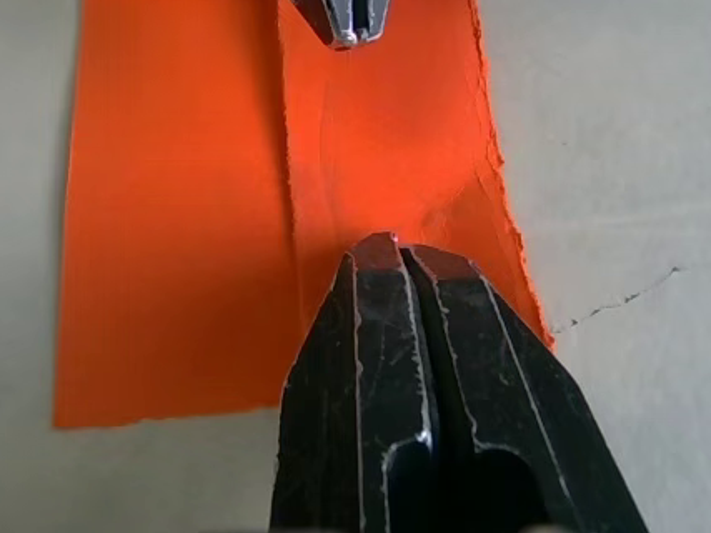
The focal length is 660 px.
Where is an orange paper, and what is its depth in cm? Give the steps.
Location: (242, 149)
Opposite edges: (70, 173), (485, 83)
Apparent size = √((485 − 70)² + (173 − 83)²) = 425 px
Actual size ≈ 7.4 cm
Depth = focal length × actual size ÷ apparent size = 660 × 7.4 ÷ 425 = 11.5 cm
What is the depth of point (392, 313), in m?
0.072
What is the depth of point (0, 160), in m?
0.104
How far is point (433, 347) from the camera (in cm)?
7.0
